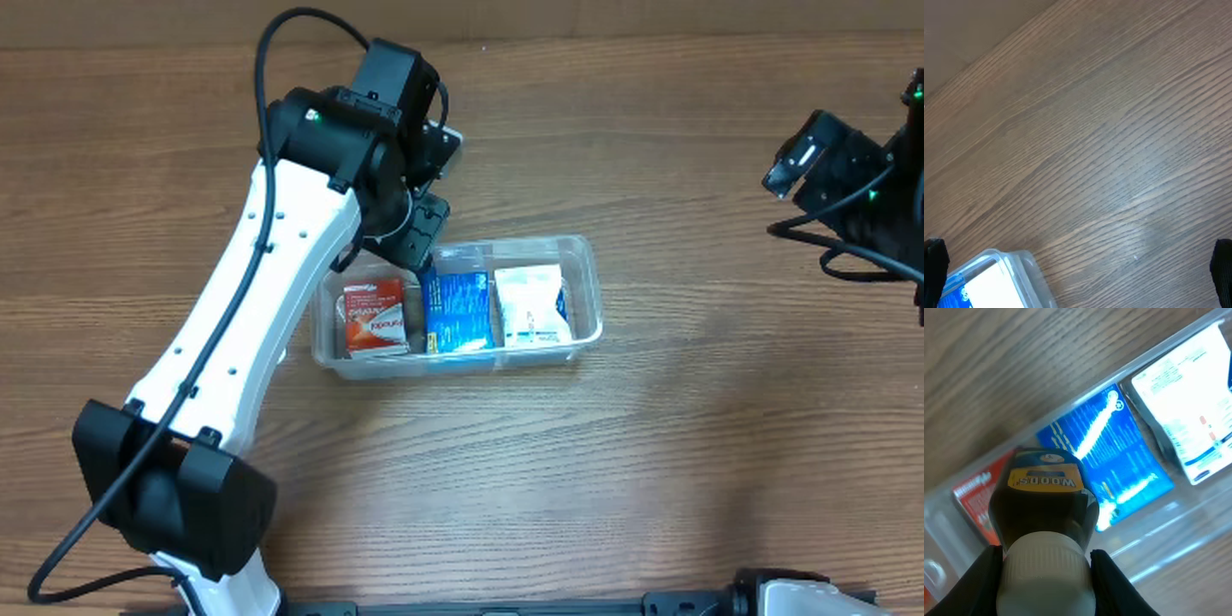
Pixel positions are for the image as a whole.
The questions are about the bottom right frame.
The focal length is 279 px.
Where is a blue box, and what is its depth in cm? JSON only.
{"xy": [1117, 454], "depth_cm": 24.0}
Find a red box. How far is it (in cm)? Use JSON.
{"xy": [973, 493], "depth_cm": 24.9}
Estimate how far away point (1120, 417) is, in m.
0.23
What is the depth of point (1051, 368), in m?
0.27
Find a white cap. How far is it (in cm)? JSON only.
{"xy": [1046, 575], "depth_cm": 7.7}
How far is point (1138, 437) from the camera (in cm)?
23.7
